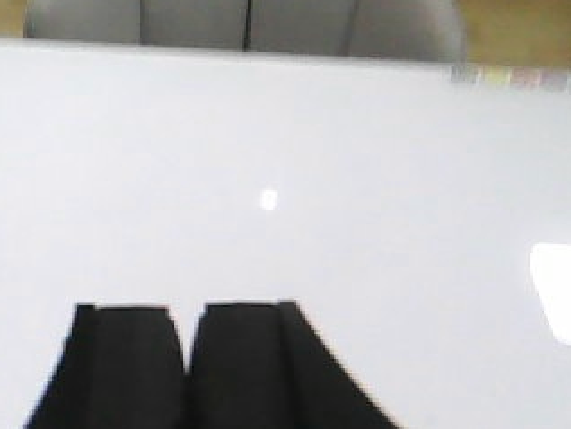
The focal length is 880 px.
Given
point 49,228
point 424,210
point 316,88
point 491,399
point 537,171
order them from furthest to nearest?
1. point 316,88
2. point 537,171
3. point 424,210
4. point 49,228
5. point 491,399

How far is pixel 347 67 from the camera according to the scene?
892 mm

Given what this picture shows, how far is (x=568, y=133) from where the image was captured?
0.825 m

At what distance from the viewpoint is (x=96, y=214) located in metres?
0.656

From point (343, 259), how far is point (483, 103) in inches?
11.27

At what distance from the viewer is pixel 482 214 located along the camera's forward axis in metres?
0.710

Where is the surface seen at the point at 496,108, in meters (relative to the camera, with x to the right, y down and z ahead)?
(0.194, -0.100, 0.850)

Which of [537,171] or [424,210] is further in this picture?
[537,171]

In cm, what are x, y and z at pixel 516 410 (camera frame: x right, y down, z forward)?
(13.3, 11.3, 55.8)

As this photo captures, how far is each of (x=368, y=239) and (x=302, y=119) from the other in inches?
6.81

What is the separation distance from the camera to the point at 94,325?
0.108 metres

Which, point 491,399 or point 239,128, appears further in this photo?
point 239,128

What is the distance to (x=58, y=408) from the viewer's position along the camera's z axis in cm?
9.3

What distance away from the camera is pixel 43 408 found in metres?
0.093

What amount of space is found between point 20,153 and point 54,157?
0.096 feet

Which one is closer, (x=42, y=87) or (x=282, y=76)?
(x=42, y=87)

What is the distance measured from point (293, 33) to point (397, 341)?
53.5 centimetres

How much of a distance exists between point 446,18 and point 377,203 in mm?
337

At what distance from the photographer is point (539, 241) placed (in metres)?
0.691

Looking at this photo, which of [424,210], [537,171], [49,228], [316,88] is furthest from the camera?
[316,88]

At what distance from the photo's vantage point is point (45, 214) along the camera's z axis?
64.9 cm

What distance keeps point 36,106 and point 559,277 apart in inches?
17.69

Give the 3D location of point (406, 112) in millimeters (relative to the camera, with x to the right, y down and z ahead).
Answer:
(111, -95, 828)
